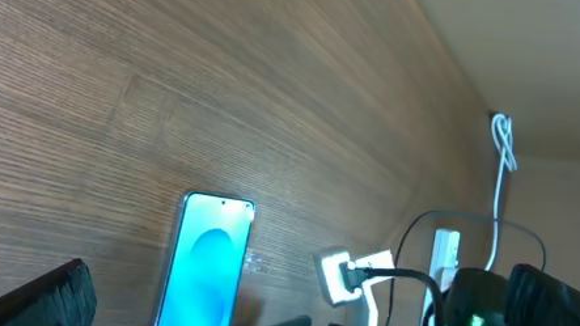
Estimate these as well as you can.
depth check: pixel (x=414, y=32) vs pixel (x=21, y=266), which is farther
a) pixel (x=414, y=32) b) pixel (x=21, y=266)
a

Which is further off, pixel (x=47, y=321) or pixel (x=301, y=279)?
a) pixel (x=301, y=279) b) pixel (x=47, y=321)
a

Estimate how far pixel (x=47, y=321) lies from pixel (x=414, y=32) in the physical scene.
a) 57 cm b) 108 cm
a

How far back from the lens is pixel (x=118, y=172)?
a) 49 cm b) 28 cm c) 153 cm d) 86 cm
b

What depth does the camera see pixel (x=202, y=1) at?
a) 48 cm b) 20 cm c) 31 cm
c

depth from camera for pixel (x=470, y=320)
a) 56 cm b) 29 cm c) 15 cm
b

Measure how far pixel (x=202, y=1) and pixel (x=21, y=266) are from each other.
a) 12 cm b) 21 cm
b

